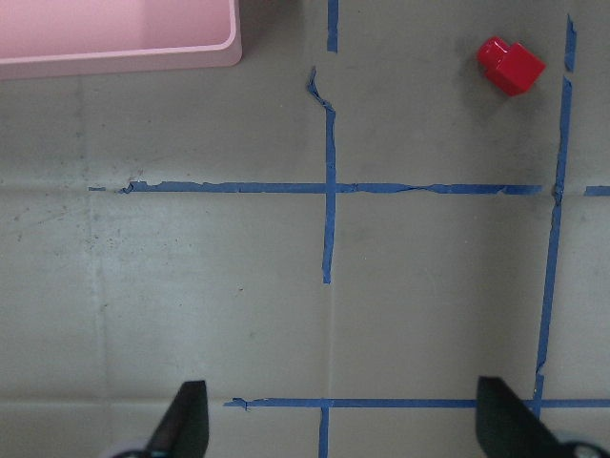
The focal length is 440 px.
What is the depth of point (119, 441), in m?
0.498
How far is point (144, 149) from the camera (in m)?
0.449
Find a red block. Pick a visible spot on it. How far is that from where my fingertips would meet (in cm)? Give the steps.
Where the fingertips would meet: pixel (339, 389), depth ≈ 16.0 cm
Red block: pixel (513, 69), depth ≈ 41.0 cm
Forward = object depth − fingertip depth = 41.0 − 16.0 = 25.0 cm
Right of the fingertips ≈ 18.0 cm
Down from the fingertips ≈ -20.7 cm
Distance = √(forward² + right² + down²) = √(25.0² + 18.0² + (-20.7)²) = 37.1 cm
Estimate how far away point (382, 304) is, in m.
0.477
